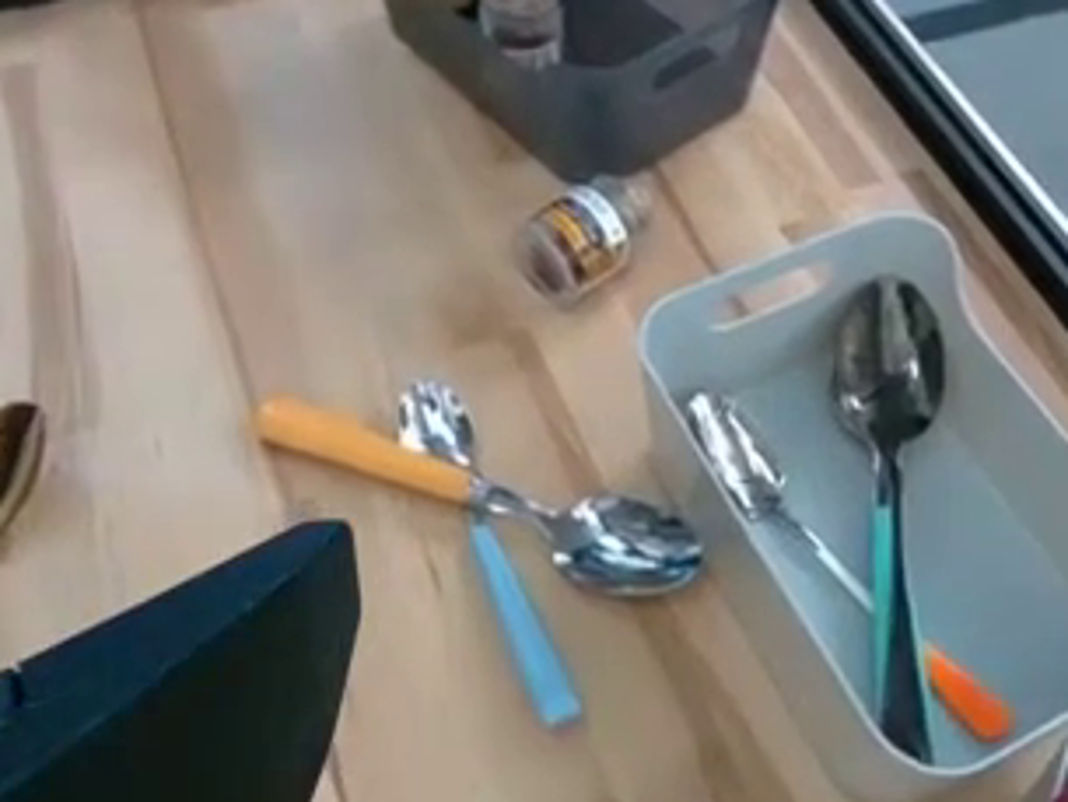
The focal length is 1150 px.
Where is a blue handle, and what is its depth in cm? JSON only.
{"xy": [534, 653], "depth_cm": 41.1}
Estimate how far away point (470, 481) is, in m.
0.450
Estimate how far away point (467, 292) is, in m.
0.515
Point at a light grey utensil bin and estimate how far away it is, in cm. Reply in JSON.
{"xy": [1031, 562], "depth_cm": 45.6}
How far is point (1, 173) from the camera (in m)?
0.536
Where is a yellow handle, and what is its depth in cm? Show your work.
Position in the image: (299, 429)
Edge pixels: (256, 413), (469, 482)
Span in the image = √((469 − 256)² + (482 − 413)²) = 224 px
True span ≈ 9.2 cm
Distance = focal length × true span ÷ span in the image = 1150 × 9.2 ÷ 224 = 47.2 cm
